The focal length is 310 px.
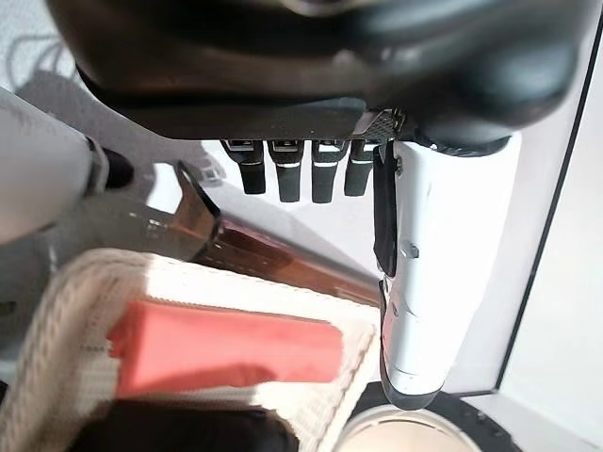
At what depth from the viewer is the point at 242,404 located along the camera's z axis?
12.98 inches

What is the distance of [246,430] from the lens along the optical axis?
0.316 meters

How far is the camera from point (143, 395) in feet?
0.885

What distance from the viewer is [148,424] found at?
263 mm

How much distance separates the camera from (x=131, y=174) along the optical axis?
0.532m

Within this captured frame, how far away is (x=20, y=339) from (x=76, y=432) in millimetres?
313

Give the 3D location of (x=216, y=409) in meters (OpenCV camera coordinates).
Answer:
(-0.096, 0.190, 0.309)

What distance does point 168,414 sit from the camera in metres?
0.276

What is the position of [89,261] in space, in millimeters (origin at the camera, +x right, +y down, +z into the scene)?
(-140, 25, 193)

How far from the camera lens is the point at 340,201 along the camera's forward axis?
806 mm

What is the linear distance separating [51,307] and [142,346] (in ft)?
0.221

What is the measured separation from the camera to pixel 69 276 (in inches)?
7.48

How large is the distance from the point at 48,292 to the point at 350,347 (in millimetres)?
288

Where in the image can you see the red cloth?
(227, 353)

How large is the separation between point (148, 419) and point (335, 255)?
60.5 centimetres
